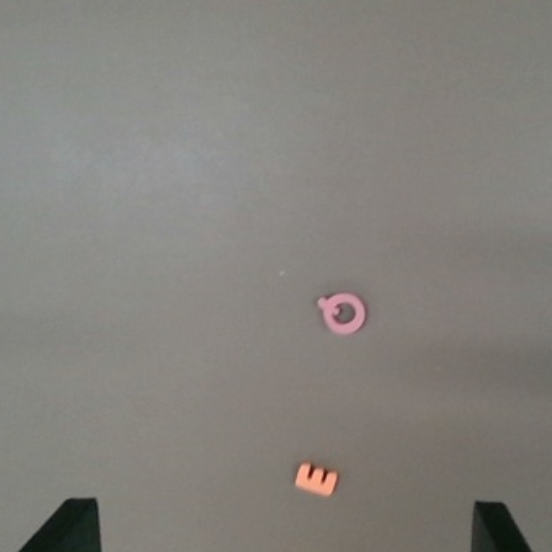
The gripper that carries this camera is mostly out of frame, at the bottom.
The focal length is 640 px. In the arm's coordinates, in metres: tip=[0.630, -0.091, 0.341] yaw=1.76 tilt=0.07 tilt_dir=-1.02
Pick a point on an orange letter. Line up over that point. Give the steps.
Orange letter: pixel (316, 477)
Where the gripper would land: (339, 327)
Offset right in the image: about -0.022 m
Offset up in the image: about -0.127 m
Image right, in the arm's axes = (cos(yaw), sin(yaw)) = (cos(1.76), sin(1.76)) = (-0.188, 0.982)
Image up, in the arm's axes = (-sin(yaw), cos(yaw)) = (-0.982, -0.188)
Move = offset right * image right + offset up * image up = -0.022 * (-0.188, 0.982) + (-0.127) * (-0.982, -0.188) = (0.129, 0.002) m
New position = tip + move = (0.630, -0.091) + (0.129, 0.002) = (0.759, -0.089) m
Length of the move = sqrt(0.129^2 + 0.002^2) = 0.129 m
Lined up to begin with (within 0.02 m)? 0.129 >= 0.02, so no
